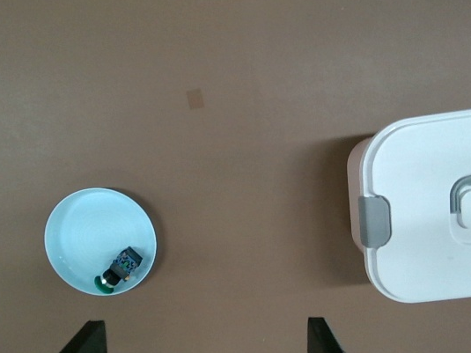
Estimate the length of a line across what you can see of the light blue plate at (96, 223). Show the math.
Actual size: about 18.4 cm
Edge pixels: (45, 242), (156, 242)
Size in pixels = 156 - 45 = 111 px
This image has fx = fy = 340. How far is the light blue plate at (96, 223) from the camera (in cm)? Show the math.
Distance from the camera = focal length * actual size / size in pixels = 340 * 18.4 / 111 = 56.4 cm
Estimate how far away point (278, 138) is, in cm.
55.3
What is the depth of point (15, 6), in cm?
52.1
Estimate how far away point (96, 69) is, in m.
0.54
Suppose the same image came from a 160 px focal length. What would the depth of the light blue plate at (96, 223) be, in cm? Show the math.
Distance from the camera = focal length * actual size / size in pixels = 160 * 18.4 / 111 = 26.5 cm
